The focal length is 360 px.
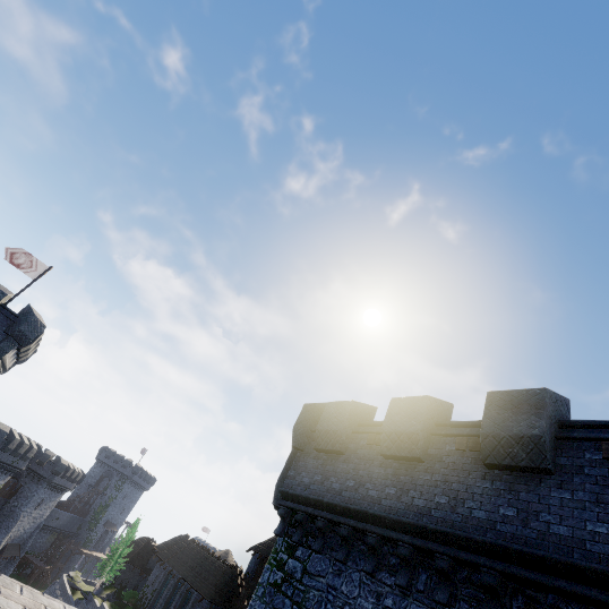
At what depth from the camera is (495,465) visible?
8.25 meters

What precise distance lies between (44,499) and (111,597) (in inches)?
769

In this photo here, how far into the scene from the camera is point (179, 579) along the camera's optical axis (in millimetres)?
40310

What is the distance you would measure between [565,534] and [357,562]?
5.13 m

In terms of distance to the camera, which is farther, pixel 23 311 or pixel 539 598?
pixel 23 311

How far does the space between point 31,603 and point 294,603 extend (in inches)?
383

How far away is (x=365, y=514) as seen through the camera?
32.3ft

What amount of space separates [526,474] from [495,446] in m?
0.75

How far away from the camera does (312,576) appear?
10.2 m

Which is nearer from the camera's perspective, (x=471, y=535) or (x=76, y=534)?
(x=471, y=535)

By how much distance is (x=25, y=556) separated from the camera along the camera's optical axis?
2249 inches

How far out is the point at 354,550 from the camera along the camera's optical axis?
32.4 feet

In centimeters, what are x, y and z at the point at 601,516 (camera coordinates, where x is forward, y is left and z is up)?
(661, -525, -378)

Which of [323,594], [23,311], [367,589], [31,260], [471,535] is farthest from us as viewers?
[31,260]

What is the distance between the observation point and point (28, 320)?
72.9ft

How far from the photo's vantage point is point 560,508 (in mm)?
7076

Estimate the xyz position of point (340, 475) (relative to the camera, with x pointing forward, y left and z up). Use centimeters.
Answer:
(1146, -110, -547)

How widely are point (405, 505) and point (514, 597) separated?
271 cm

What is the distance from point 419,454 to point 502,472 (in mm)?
2004

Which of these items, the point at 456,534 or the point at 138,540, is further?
the point at 138,540

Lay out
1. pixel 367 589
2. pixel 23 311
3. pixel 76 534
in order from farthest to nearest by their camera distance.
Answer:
pixel 76 534 > pixel 23 311 > pixel 367 589

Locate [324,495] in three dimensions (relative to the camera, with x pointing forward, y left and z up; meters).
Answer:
(11.34, -0.60, -6.03)

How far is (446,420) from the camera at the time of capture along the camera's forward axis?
1083 cm
